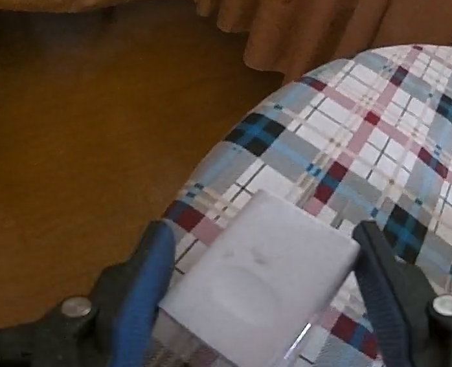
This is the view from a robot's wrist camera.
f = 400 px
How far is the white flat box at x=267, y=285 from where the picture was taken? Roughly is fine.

~10 centimetres.

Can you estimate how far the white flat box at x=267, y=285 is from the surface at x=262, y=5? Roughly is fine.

~93 centimetres.

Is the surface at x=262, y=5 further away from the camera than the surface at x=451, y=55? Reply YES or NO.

YES.

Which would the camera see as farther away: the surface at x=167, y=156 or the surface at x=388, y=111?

The surface at x=167, y=156.

